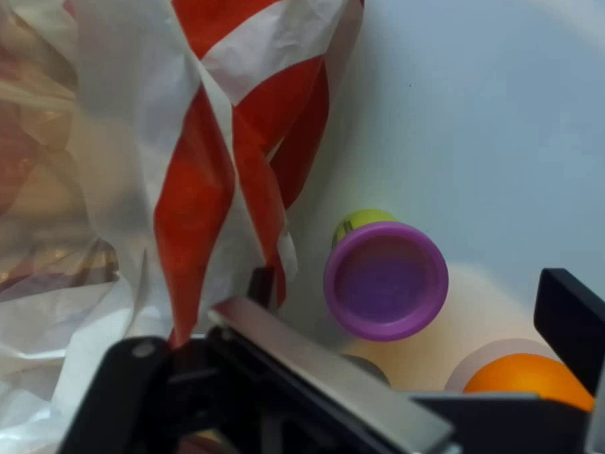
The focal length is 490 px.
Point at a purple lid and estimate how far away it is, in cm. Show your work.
Location: (387, 281)
Edges: (327, 261), (444, 302)
Size in the image = sqrt((444 - 327)^2 + (302 - 261)^2) = 124 px
True size ≈ 5.0 cm
Distance from the camera = focal length * true size / size in the image = 490 * 5.0 / 124 = 19.8 cm
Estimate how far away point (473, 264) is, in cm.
25.8
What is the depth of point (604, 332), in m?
0.126
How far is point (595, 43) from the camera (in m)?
0.230
